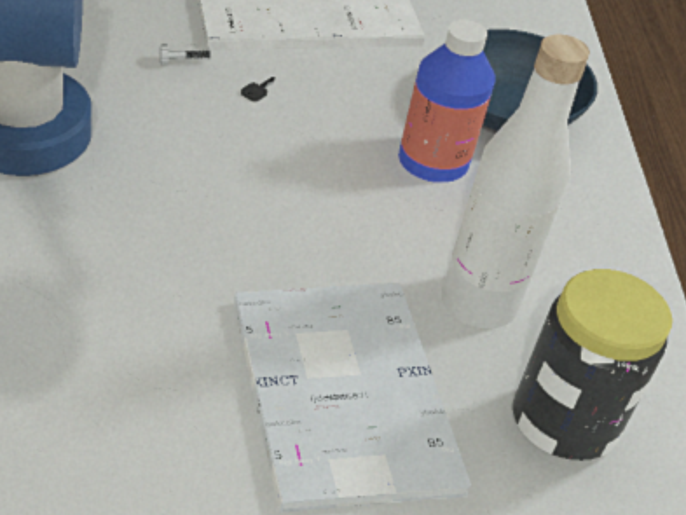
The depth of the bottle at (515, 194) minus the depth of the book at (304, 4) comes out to -35.1 centimetres.
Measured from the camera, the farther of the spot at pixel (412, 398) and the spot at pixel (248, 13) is the spot at pixel (248, 13).
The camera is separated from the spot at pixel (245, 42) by 112.6 centimetres.
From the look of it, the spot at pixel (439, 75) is 97.1 centimetres from the camera.
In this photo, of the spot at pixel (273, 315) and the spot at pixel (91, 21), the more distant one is the spot at pixel (91, 21).
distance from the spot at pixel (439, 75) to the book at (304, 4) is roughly 25.8 centimetres
